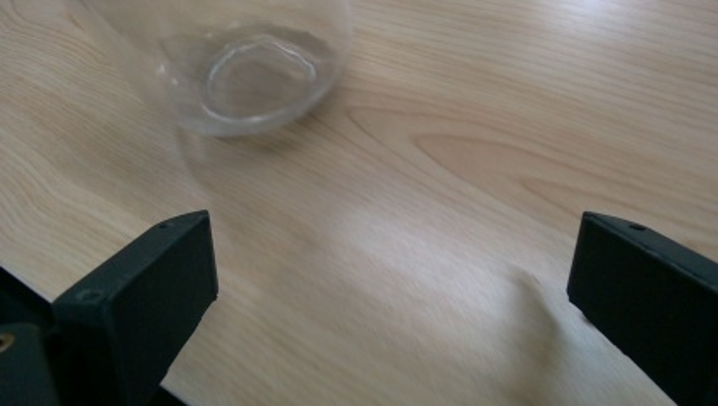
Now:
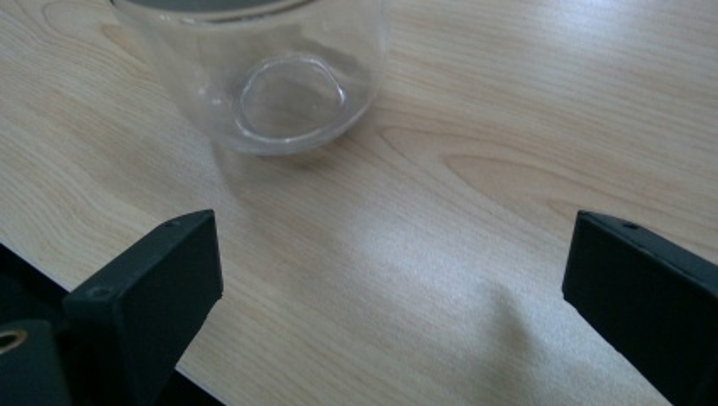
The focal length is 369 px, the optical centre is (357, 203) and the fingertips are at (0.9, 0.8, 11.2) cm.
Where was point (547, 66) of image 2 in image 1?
[526, 44]
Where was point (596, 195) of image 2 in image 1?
[572, 172]
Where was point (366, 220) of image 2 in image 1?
[331, 203]
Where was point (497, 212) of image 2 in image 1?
[467, 192]
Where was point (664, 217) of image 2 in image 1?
[644, 194]
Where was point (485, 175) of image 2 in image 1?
[456, 154]
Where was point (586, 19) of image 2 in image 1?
out of view
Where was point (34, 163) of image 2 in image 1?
out of view
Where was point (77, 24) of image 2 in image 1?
[44, 12]
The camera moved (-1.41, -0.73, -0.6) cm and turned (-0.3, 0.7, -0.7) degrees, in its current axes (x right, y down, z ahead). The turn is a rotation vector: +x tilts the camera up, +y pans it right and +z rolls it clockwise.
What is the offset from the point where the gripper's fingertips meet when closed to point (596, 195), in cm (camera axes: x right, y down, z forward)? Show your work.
Same point in image 1: (572, 172)
Lens distortion: small
With the camera's turn undone = (572, 172) rotated by (0.3, -0.7, 0.7) degrees = (566, 173)
Disparity in x = 566 - 596 = -30 px
Pixels from centre = 566 - 357 = 209 px
Depth = (focal length · move right - pixels from centre · move ahead) / disparity = (369 · (-1.41) - 209 · (-0.6)) / (-30) = (-520.29 - (-125.4)) / (-30) = -394.89 / (-30) = 13.2 cm
Right of the camera ≈ 8.7 cm
Down from the camera ≈ -0.3 cm
From the fingertips = (right, down, depth) - fingertips = (8.7, -0.3, 13.2) - (0.9, 0.8, 11.2) = (7.8, -1.1, 2.0) cm
Would the fingertips close on that exact spot? no
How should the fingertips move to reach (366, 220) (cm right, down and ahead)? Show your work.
Same point in image 1: (331, 203)
Lens distortion: small
With the camera's turn undone = (331, 203) rotated by (0.3, -0.7, 0.7) degrees = (326, 201)
Disparity in x = 326 - 366 = -40 px
Pixels from centre = 326 - 357 = -31 px
Depth = (focal length · move right - pixels from centre · move ahead) / disparity = (369 · (-1.41) - (-31) · (-0.6)) / (-40) = (-520.29 - 18.6) / (-40) = -538.89 / (-40) = 13.5 cm
Right of the camera = (x - centre x) · depth / focal length = (366 - 357) · 13.5 / 369 = 0.3 cm
Down from the camera = (y - centre y) · depth / focal length = (220 - 203) · 13.5 / 369 = 0.6 cm
From the fingertips = (right, down, depth) - fingertips = (0.3, 0.6, 13.5) - (0.9, 0.8, 11.2) = (-0.6, -0.2, 2.3) cm
Would the fingertips close on that exact spot? no
